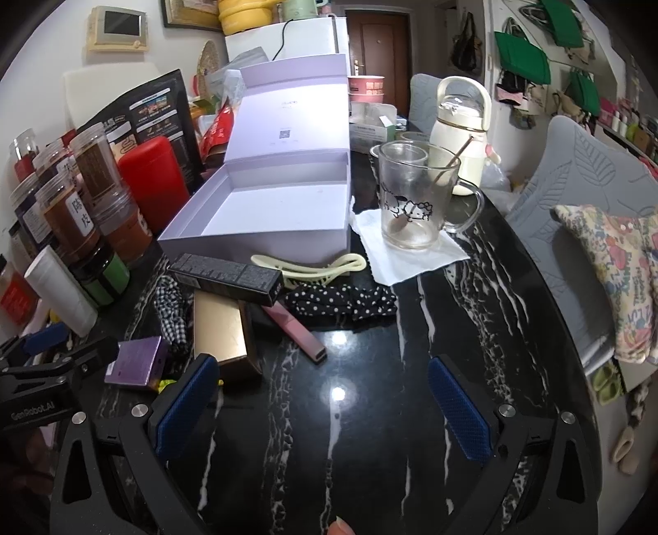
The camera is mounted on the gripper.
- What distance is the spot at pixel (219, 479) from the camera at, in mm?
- 136 millimetres
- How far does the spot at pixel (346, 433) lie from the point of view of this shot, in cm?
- 16.0 centimetres
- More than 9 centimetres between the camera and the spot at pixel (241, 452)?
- Yes
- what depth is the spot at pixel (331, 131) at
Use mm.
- 374 millimetres
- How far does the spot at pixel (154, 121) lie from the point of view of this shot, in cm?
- 32.7 centimetres
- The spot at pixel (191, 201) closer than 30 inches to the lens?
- Yes
